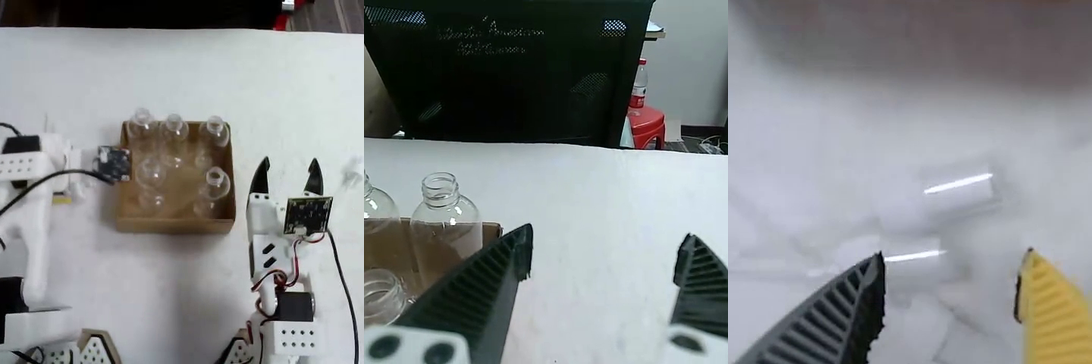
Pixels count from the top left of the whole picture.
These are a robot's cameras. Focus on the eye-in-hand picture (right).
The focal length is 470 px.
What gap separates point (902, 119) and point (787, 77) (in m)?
0.049

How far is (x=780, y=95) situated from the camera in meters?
0.190

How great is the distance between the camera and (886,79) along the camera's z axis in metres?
0.174

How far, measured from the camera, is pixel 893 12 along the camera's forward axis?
0.541 ft

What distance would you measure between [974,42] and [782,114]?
8.3 cm

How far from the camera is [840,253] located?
20.7 cm

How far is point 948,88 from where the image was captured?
0.168 m

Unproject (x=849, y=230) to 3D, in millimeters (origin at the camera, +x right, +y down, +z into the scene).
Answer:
(-26, 21, 201)

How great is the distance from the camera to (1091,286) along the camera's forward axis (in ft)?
0.573

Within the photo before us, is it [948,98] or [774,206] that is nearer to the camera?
[948,98]

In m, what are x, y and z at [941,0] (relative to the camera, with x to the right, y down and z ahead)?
(0.010, -0.061, 0.159)

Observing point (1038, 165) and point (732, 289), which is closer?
point (1038, 165)

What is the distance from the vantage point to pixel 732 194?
21.4 cm

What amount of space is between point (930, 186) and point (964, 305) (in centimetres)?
5.4

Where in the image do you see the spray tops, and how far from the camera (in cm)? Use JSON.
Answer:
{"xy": [943, 194], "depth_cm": 18.2}

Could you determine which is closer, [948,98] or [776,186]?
[948,98]

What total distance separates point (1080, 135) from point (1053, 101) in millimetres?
15

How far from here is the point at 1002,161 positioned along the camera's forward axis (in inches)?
6.70
